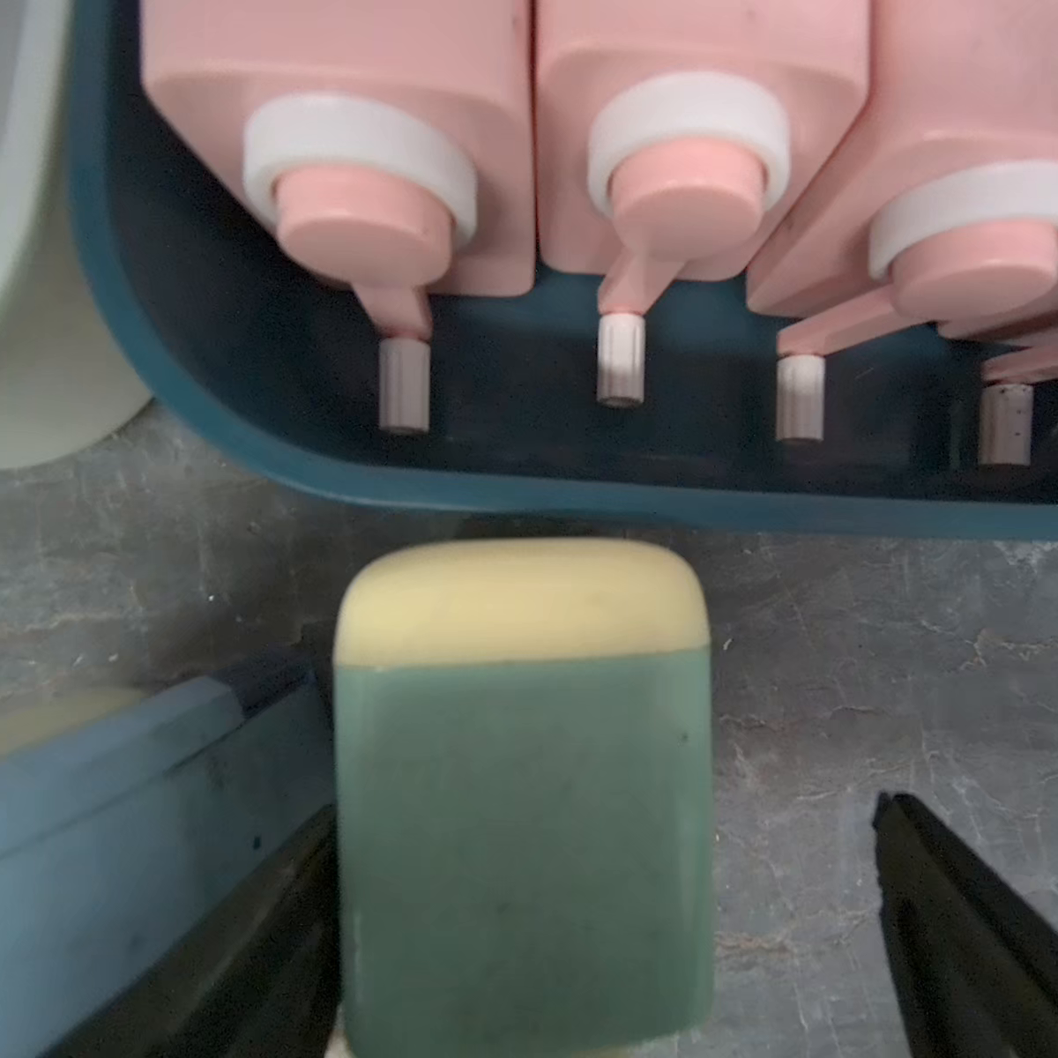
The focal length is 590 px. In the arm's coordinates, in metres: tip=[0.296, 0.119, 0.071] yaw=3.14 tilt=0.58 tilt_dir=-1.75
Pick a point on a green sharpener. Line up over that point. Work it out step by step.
Green sharpener: at (524, 796)
Where the gripper would land: (618, 850)
Offset right in the picture: about -0.014 m
Offset up in the picture: about 0.014 m
Picture right, in the arm's axes = (cos(yaw), sin(yaw)) = (cos(3.14), sin(3.14)) = (-1.000, 0.002)
Picture up, in the arm's axes = (-sin(yaw), cos(yaw)) = (-0.002, -1.000)
Move = offset right * picture right + offset up * picture up = -0.014 * (-1.000, 0.002) + 0.014 * (-0.002, -1.000) = (0.014, -0.014) m
Goal = tip + move = (0.296, 0.119) + (0.014, -0.014) = (0.310, 0.105) m
Distance to move = sqrt(0.014^2 + (-0.014)^2) = 0.01980 m
Lined up already (within 0.02 m)? 0.01980 < 0.02, so yes
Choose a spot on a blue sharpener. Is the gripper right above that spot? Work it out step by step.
Blue sharpener: at (11, 842)
Where the gripper would land: (618, 850)
Offset right in the picture: about -0.074 m
Offset up in the picture: about 0.011 m
Picture right, in the arm's axes = (cos(yaw), sin(yaw)) = (cos(3.14), sin(3.14)) = (-1.000, 0.002)
Picture up, in the arm's axes = (-sin(yaw), cos(yaw)) = (-0.002, -1.000)
Move = offset right * picture right + offset up * picture up = -0.074 * (-1.000, 0.002) + 0.011 * (-0.002, -1.000) = (0.074, -0.011) m
Goal = tip + move = (0.296, 0.119) + (0.074, -0.011) = (0.370, 0.108) m
Distance to move = sqrt(0.074^2 + (-0.011)^2) = 0.075 m
Lined up (within 0.02 m)? 0.075 >= 0.02, so no
